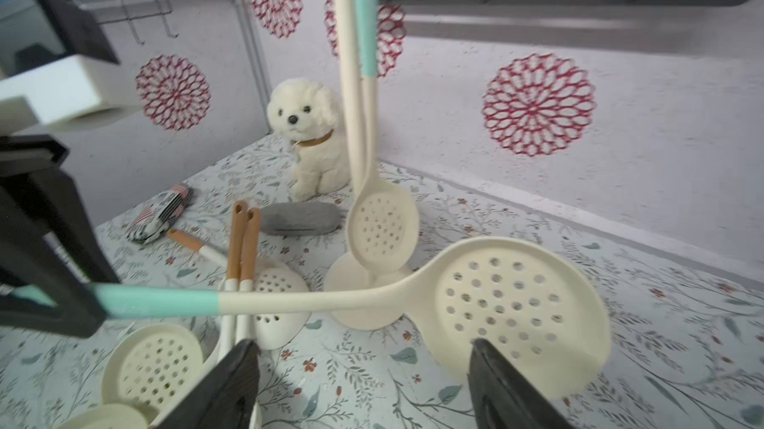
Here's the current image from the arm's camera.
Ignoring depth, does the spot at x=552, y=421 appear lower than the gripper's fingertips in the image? yes
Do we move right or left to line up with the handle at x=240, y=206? left
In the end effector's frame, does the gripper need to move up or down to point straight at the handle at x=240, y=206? down
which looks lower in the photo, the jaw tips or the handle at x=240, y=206 the jaw tips
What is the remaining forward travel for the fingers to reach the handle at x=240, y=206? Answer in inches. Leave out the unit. 13.5
